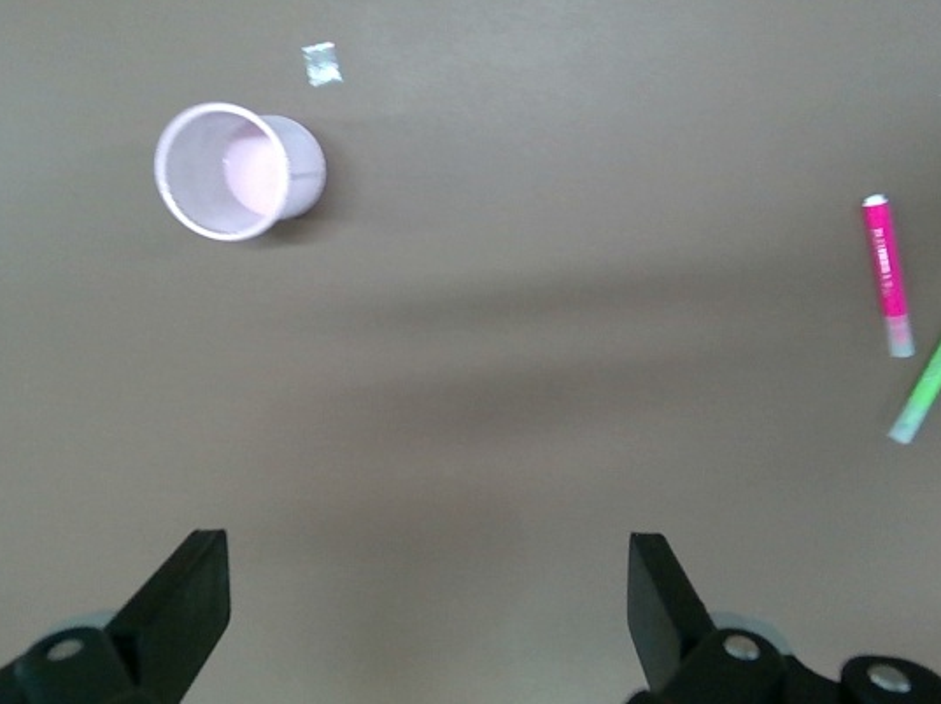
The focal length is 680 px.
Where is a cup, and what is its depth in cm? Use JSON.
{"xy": [240, 170], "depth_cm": 54.4}
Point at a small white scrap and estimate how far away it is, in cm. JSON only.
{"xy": [321, 63], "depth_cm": 52.6}
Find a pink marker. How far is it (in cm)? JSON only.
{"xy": [878, 214], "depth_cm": 51.4}
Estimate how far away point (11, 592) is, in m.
0.648
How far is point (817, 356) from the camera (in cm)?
55.0
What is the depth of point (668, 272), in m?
0.543
